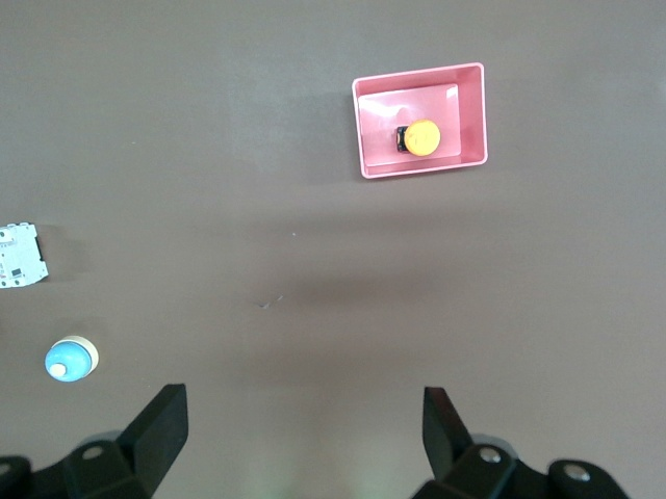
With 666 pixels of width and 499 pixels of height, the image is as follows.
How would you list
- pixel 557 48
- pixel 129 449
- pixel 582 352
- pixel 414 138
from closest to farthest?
pixel 129 449 < pixel 414 138 < pixel 557 48 < pixel 582 352

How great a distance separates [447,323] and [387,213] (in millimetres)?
183

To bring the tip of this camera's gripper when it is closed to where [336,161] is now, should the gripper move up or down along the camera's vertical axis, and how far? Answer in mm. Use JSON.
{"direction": "up", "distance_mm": 176}

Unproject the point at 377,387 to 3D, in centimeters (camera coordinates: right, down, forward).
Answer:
(6.2, 20.3, 59.9)

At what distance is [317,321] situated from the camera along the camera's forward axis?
1.885 feet

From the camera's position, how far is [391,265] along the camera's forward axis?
21.90 inches

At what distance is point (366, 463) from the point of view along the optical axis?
2.069 ft

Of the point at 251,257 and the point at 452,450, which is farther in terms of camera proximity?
the point at 251,257

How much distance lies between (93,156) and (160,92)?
12.4 centimetres

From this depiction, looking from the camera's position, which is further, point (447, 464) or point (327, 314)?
point (327, 314)

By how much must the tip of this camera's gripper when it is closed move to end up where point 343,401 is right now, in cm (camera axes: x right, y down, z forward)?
(2.3, 16.7, 44.1)

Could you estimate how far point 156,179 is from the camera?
528mm

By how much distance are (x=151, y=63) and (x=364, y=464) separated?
646 mm

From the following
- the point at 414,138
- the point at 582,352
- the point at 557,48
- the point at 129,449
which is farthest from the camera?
the point at 582,352

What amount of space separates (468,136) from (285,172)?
234 mm

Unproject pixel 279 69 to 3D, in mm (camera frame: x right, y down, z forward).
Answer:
(-70, -226, 497)

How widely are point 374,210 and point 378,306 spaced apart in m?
0.136

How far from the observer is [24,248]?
1.699 ft

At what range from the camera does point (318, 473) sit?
635 mm

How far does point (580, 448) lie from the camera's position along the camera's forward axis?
62.6cm

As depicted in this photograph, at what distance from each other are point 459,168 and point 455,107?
0.077 meters

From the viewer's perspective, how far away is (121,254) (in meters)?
0.551

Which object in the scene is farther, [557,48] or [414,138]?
[557,48]

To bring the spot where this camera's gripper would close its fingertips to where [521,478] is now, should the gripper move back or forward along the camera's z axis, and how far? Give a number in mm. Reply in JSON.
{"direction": "back", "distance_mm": 63}

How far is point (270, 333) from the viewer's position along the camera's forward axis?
578mm

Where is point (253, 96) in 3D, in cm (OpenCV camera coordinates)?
(-10.3, -19.5, 50.4)

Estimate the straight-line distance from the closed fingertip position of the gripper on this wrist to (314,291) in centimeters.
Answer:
40.1
